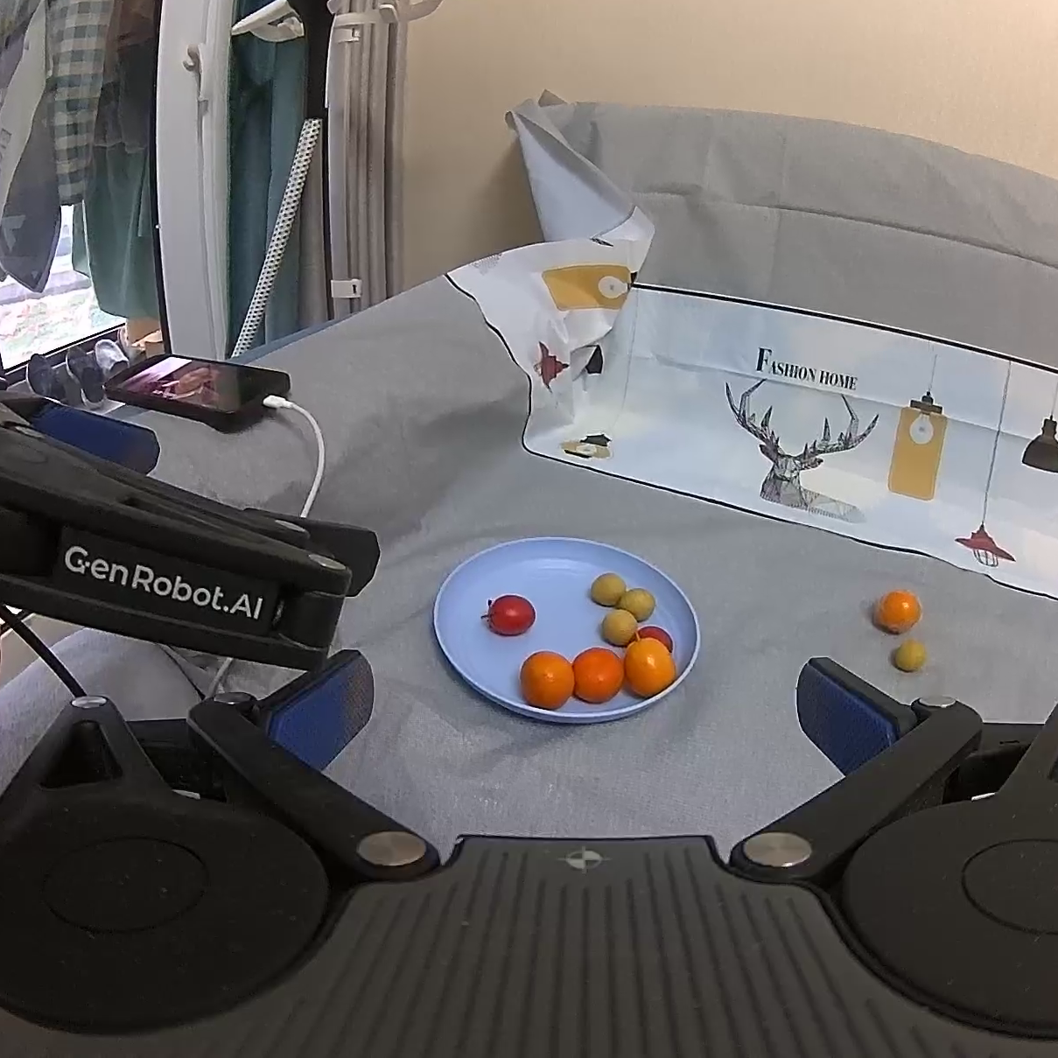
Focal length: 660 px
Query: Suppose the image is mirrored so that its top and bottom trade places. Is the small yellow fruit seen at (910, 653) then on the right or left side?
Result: right
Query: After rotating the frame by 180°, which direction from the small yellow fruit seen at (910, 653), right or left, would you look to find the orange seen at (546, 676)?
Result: right
